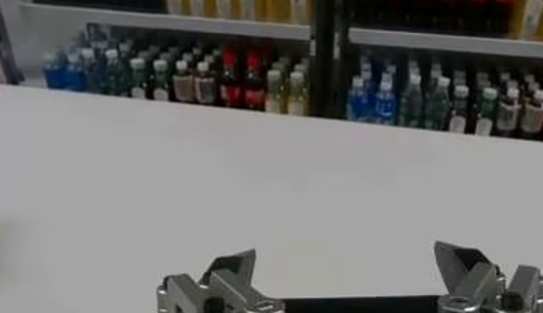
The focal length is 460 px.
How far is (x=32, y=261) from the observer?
1.315ft

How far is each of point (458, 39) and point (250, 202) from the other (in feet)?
3.024

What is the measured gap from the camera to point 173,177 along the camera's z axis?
1.634 ft

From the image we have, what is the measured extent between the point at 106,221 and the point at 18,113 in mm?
286

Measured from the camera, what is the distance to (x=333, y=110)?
1.312 meters

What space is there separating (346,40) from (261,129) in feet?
2.394

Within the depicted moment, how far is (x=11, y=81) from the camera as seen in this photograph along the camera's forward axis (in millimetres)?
1482

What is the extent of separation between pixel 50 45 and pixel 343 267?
149.9 centimetres

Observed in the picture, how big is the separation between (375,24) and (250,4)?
13.84 inches

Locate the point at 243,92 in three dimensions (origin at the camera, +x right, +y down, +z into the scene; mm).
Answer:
(-79, -193, 1409)

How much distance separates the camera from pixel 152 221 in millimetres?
437

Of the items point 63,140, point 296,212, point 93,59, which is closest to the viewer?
point 296,212

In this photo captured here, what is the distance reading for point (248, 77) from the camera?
4.520 ft

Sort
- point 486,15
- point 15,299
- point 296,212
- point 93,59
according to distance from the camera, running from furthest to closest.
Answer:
point 93,59 → point 486,15 → point 296,212 → point 15,299

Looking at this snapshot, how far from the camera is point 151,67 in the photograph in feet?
4.908

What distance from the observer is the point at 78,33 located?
5.501 feet

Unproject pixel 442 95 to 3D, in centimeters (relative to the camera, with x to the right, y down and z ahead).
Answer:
(48.4, -17.3, 123.3)

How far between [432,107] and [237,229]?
0.995m

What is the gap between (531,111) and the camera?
3.875 ft

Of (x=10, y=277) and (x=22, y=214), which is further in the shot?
(x=22, y=214)

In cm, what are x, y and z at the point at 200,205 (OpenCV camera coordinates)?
(-6.6, 4.7, 45.6)

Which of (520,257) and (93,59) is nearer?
(520,257)

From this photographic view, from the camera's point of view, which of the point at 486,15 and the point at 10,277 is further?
the point at 486,15
